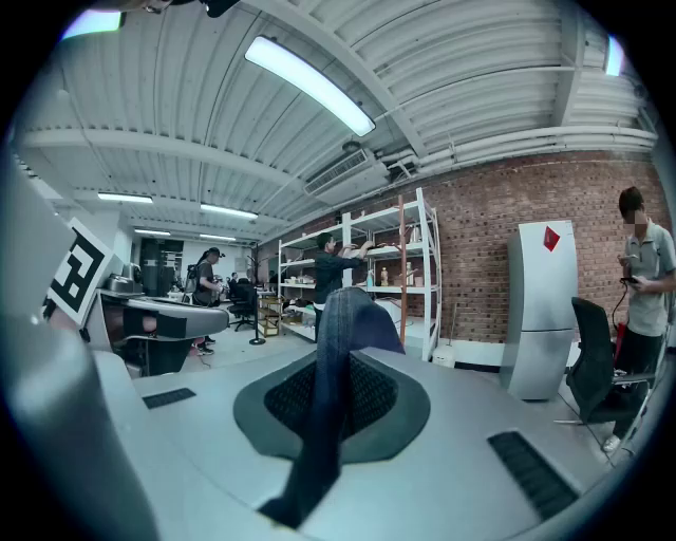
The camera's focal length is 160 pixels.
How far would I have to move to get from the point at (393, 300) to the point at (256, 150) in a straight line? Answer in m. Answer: About 2.64 m.
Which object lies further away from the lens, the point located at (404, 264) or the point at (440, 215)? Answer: The point at (440, 215).
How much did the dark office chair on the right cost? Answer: I can't tell the chair's price from the photo.
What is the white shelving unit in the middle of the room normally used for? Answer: Storing and organizing items
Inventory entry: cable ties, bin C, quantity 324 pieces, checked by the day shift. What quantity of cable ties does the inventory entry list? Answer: 324 pieces
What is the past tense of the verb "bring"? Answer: The past tense of "bring" is "brought".
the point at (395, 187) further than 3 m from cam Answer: No.
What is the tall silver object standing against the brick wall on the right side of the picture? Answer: It is a refrigerator.
